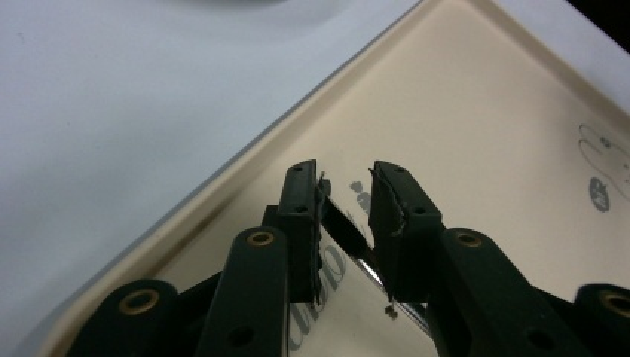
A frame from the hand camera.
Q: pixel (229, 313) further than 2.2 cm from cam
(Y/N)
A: Y
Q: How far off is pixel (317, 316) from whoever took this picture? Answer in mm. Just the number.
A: 108
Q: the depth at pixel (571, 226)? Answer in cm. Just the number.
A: 19.2
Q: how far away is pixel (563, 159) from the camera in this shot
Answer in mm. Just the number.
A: 225
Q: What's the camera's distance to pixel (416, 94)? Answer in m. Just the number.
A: 0.192
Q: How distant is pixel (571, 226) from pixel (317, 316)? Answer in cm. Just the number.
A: 17.6
